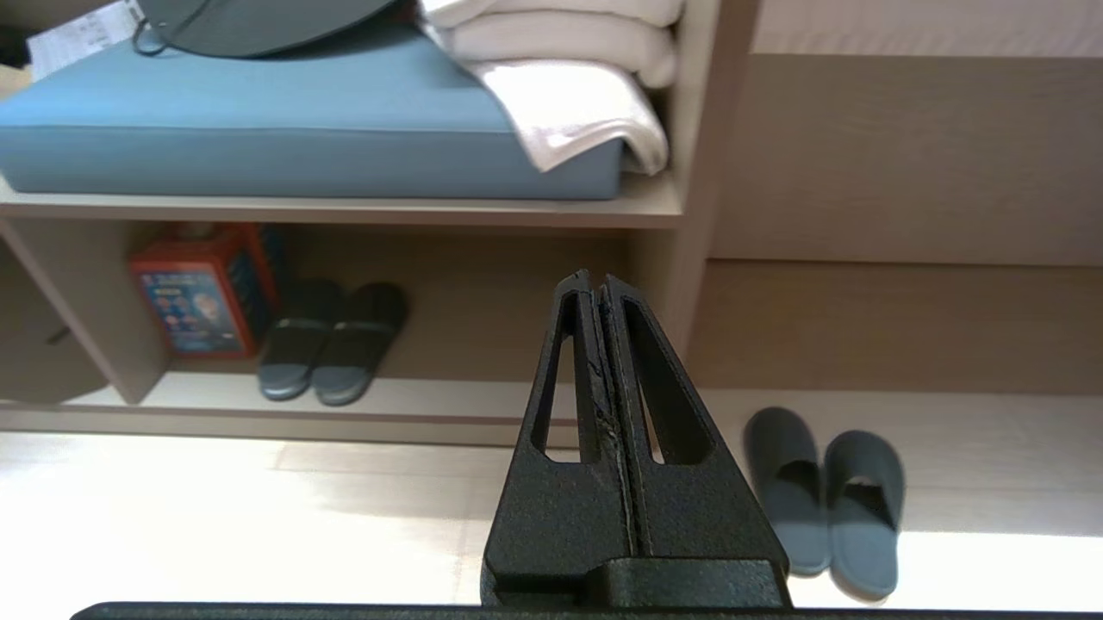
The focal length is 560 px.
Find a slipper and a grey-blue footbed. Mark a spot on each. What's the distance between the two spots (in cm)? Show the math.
Slipper: at (779, 444), depth ~ 84.0 cm
Grey-blue footbed: at (296, 337), depth ~ 92.0 cm
Difference in the image plane ~ 78.3 cm
Depth difference = 92.0 - 84.0 = 8.0 cm
Total distance = sqrt(difference in the image plane**2 + depth difference**2) = sqrt(78.3**2 + 8.0**2) = 78.7 cm
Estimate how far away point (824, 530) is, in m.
0.769
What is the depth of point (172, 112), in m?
0.606
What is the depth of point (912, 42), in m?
0.485
